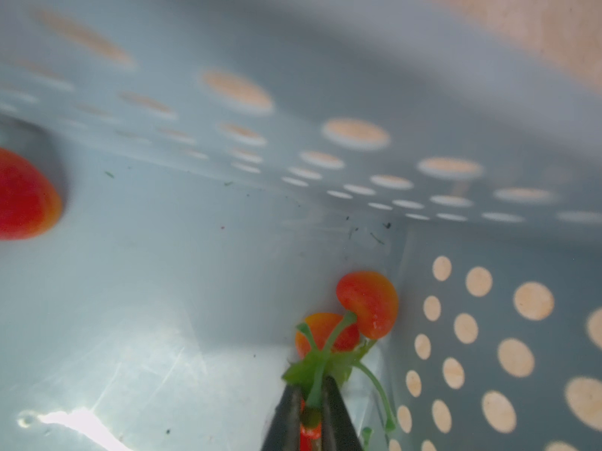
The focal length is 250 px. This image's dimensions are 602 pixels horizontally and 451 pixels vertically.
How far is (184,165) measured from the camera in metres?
0.086

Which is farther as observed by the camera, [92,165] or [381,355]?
[381,355]

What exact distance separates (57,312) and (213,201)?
62mm

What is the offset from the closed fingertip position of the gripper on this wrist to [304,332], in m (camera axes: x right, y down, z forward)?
(-0.004, -0.013, 0.008)

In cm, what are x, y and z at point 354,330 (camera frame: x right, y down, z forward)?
(2.3, 4.2, 10.6)

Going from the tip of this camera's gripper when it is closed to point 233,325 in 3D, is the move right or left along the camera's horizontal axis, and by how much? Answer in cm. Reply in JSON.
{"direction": "left", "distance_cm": 3.2}

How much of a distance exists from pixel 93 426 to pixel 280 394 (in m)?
0.069

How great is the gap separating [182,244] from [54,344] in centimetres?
5.3

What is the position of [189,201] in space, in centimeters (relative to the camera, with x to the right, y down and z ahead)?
(-3.9, -0.8, 9.2)

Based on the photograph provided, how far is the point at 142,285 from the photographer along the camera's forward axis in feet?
0.303

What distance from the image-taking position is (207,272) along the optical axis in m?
0.095

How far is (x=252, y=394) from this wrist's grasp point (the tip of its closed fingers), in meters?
0.030

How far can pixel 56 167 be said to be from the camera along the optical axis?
8.4 cm

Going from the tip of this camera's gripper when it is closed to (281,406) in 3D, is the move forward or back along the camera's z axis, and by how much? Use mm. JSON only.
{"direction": "back", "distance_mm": 17}

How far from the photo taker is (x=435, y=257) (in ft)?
0.319

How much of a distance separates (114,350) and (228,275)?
1.84 inches

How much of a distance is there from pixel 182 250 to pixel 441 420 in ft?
0.355

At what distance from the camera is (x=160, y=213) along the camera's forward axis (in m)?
0.091

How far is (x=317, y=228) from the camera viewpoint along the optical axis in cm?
10.1

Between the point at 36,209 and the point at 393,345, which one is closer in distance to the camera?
the point at 36,209

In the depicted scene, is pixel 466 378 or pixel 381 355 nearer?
pixel 466 378

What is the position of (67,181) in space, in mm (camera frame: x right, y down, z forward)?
(-74, -13, 85)

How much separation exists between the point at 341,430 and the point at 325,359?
3.1cm

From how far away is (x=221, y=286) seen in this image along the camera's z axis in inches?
3.81

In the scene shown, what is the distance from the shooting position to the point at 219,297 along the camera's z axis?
0.319 feet
